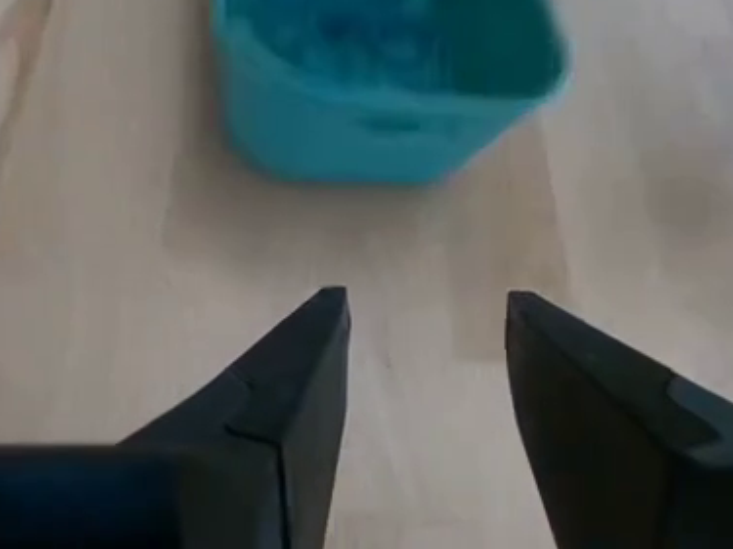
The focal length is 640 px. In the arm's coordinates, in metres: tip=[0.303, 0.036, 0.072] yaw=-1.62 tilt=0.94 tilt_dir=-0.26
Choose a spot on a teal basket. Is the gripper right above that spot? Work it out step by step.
Teal basket: pixel (319, 131)
Spot straight below the gripper: (321, 421)
Offset right in the picture ≈ -0.012 m
Offset up in the picture ≈ 0.068 m
Picture right, in the arm's axes = (cos(yaw), sin(yaw)) = (cos(-1.62), sin(-1.62)) = (-0.049, -0.999)
Picture up, in the arm's axes = (-sin(yaw), cos(yaw)) = (0.999, -0.049)
Move = offset right * picture right + offset up * picture up = -0.012 * (-0.049, -0.999) + 0.068 * (0.999, -0.049) = (0.069, 0.009) m
Goal = tip + move = (0.303, 0.036) + (0.069, 0.009) = (0.372, 0.045) m
Distance to move = sqrt(0.069^2 + 0.009^2) = 0.070 m
Lined up (within 0.02 m)? 0.070 >= 0.02, so no
